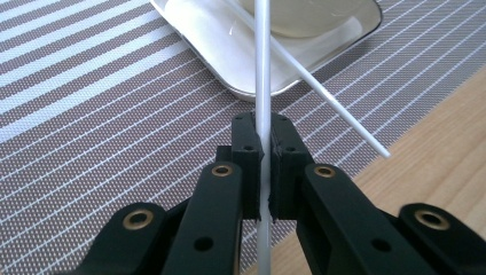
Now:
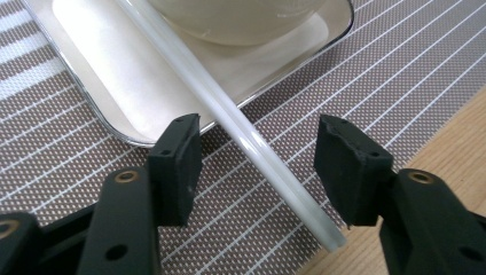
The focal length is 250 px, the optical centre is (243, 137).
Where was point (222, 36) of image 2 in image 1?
[291, 30]
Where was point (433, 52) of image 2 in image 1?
[441, 44]
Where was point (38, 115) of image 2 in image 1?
[167, 81]
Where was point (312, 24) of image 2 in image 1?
[349, 24]
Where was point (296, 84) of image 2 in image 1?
[339, 65]
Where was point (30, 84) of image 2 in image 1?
[158, 62]
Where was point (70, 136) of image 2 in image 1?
[190, 95]
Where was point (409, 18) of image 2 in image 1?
[423, 19]
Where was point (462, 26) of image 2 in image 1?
[465, 25]
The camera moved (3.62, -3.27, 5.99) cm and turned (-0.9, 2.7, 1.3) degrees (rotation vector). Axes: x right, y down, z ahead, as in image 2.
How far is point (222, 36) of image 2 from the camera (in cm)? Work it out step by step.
Same point in image 1: (291, 30)
Lens distortion: small
Without the rotation = (291, 30) rotated by (0.9, -2.7, -1.3) degrees = (277, 25)
Disparity in x = 277 - 222 = 55 px
Pixels from centre = 277 - 243 = 34 px
Depth = (focal length * move right - pixels from centre * move ahead) / disparity = (250 * 3.62 - 34 * 5.99) / 55 = (905 - 203.66) / 55 = 701.34 / 55 = 12.8 cm
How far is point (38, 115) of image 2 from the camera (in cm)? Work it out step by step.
Same point in image 1: (167, 81)
Lens distortion: small
Without the rotation = (167, 81) rotated by (0.9, -2.7, -1.3) degrees = (152, 78)
Disparity in x = 152 - 38 = 114 px
Pixels from centre = 152 - 243 = -91 px
Depth = (focal length * move right - pixels from centre * move ahead) / disparity = (250 * 3.62 - (-91) * 5.99) / 114 = (905 - (-545.09)) / 114 = 1450.09 / 114 = 12.7 cm
